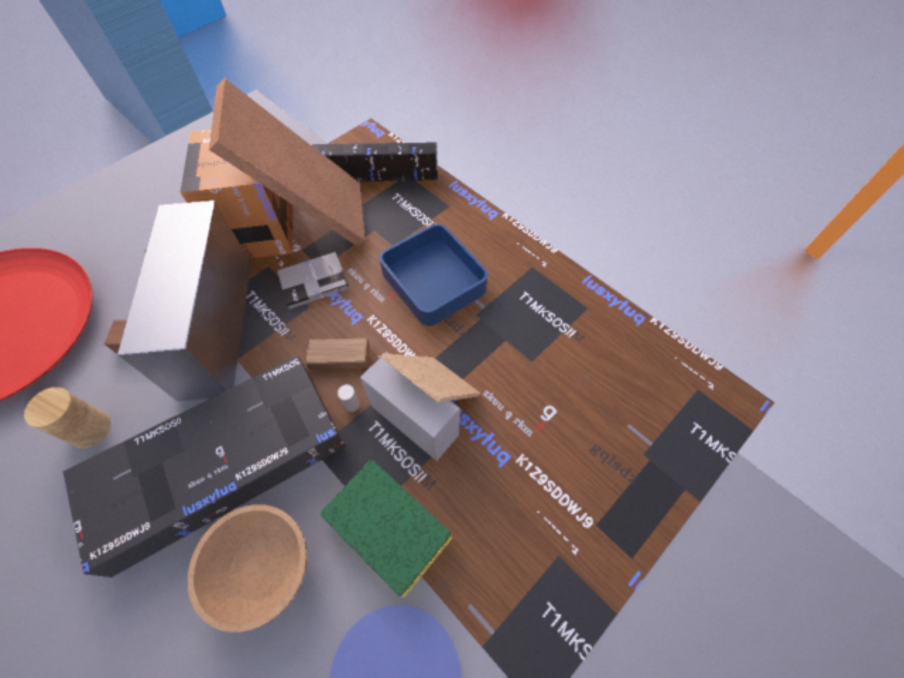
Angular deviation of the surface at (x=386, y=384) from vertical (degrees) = 89
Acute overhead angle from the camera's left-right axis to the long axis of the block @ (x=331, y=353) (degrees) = 1
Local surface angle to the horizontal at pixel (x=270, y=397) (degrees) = 0
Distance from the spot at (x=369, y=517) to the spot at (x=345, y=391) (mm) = 112
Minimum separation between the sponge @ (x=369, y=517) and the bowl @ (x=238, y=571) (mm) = 18
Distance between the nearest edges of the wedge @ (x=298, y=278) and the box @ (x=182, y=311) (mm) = 30
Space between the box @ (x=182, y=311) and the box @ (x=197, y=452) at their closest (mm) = 13
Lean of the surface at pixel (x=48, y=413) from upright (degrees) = 90
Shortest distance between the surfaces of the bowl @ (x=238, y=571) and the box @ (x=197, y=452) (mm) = 13
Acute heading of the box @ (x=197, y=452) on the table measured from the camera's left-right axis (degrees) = 31
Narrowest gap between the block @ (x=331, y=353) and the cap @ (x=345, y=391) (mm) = 31
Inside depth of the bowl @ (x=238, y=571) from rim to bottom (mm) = 25
